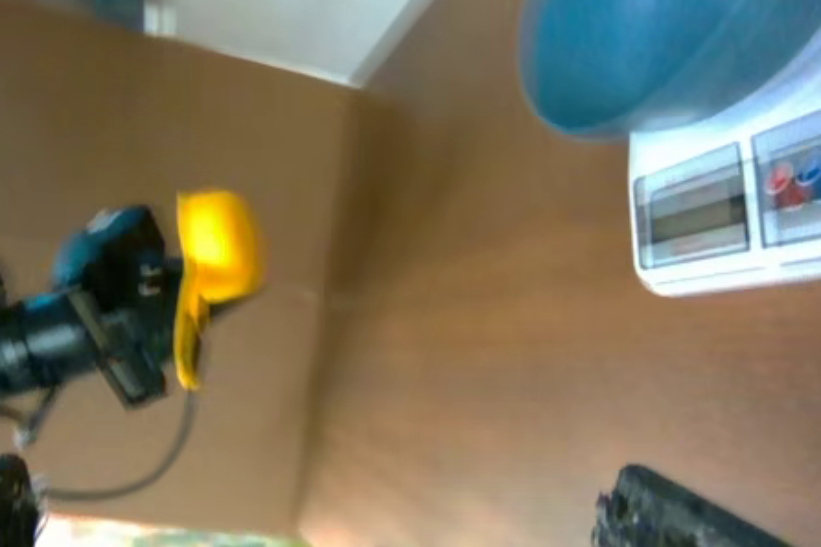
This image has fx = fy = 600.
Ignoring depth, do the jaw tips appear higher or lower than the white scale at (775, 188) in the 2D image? lower
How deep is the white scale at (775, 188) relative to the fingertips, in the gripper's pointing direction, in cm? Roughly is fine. approximately 20 centimetres
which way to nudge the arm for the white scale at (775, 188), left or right right
